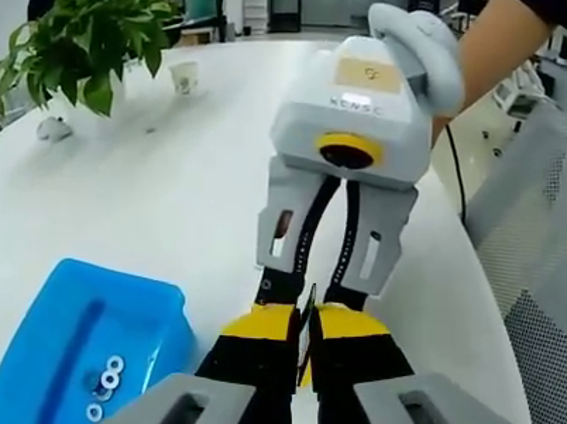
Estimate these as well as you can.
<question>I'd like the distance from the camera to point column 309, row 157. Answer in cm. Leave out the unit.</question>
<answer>14</answer>
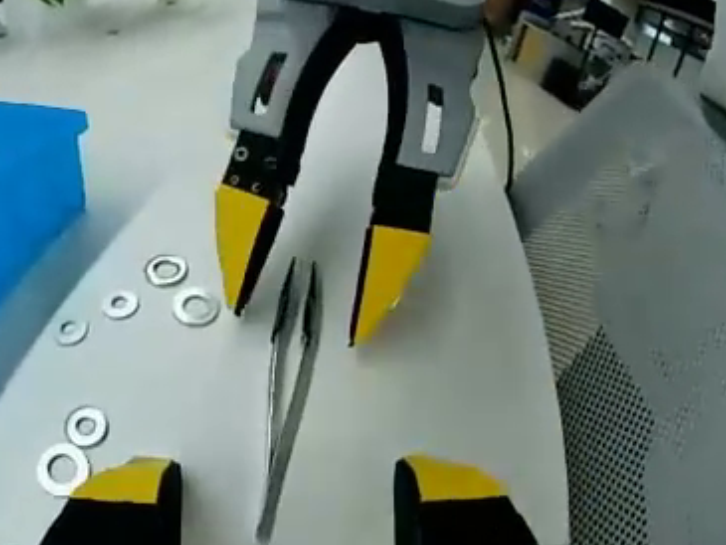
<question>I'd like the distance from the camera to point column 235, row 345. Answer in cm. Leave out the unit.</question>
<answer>16</answer>
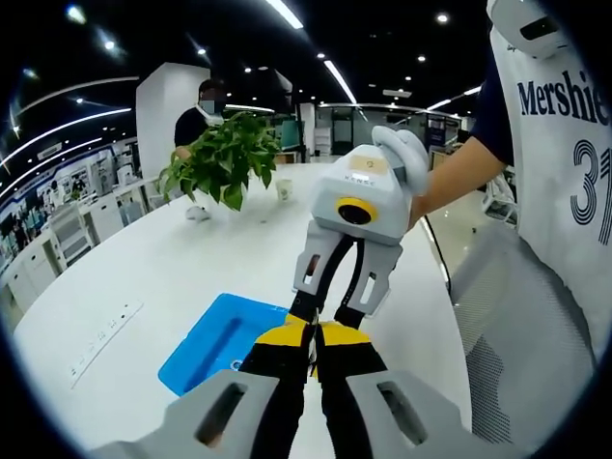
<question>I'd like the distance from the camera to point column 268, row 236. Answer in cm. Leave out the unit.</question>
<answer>54</answer>
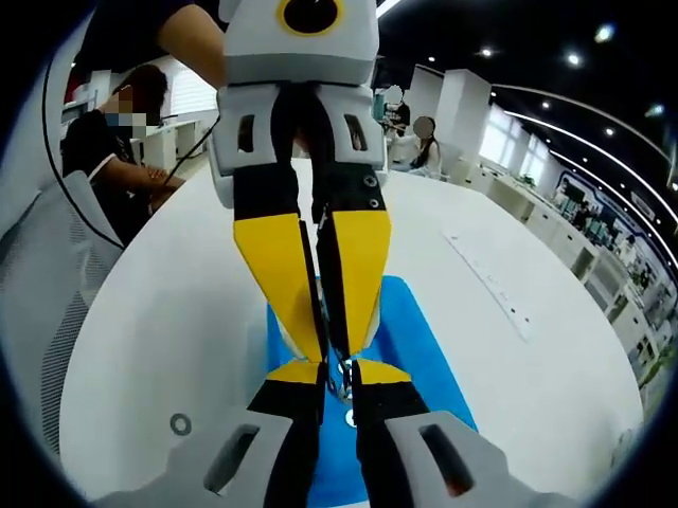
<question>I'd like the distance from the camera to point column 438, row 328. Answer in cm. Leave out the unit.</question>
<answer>23</answer>
